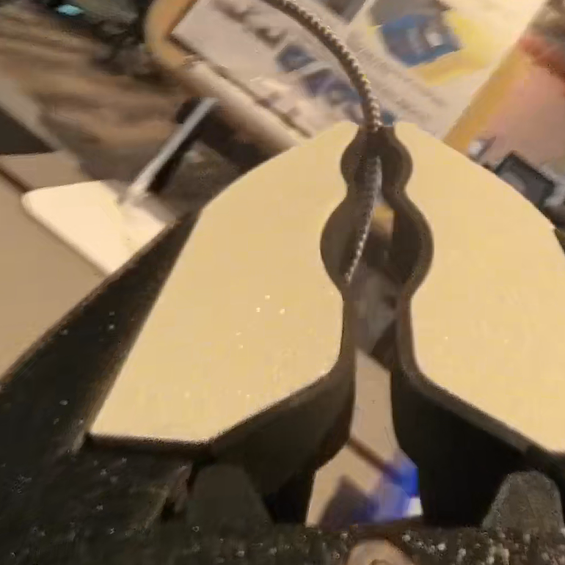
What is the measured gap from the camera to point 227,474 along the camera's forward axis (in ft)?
0.216

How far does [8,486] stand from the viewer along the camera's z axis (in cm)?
6.9

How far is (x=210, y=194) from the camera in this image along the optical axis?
3336mm

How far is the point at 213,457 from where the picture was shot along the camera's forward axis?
0.069 metres

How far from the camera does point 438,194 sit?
0.094 meters

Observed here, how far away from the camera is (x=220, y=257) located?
0.089 meters

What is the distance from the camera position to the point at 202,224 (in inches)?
3.72

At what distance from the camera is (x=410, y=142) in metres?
0.107
